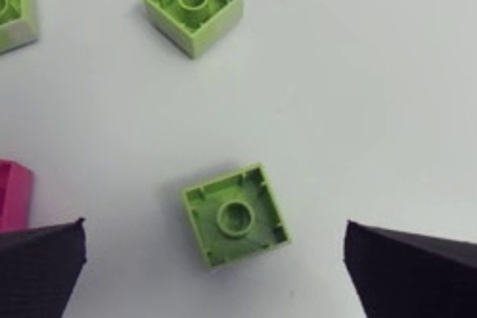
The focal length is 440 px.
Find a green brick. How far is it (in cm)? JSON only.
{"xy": [240, 228], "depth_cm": 15.8}
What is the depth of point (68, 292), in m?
0.10
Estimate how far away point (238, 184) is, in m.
0.17
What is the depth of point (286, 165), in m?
0.18
